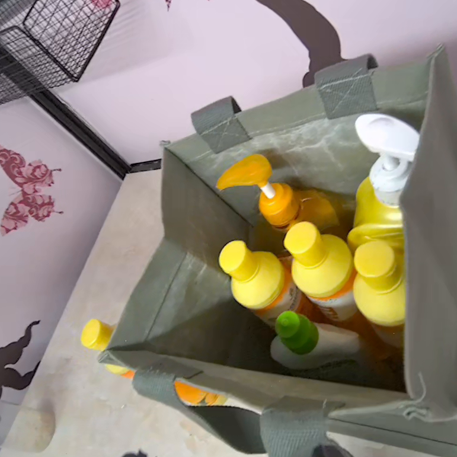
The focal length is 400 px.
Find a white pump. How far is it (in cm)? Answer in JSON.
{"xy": [387, 135], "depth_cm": 26.6}
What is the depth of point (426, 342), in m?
0.22
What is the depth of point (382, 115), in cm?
27.5
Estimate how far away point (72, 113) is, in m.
0.91
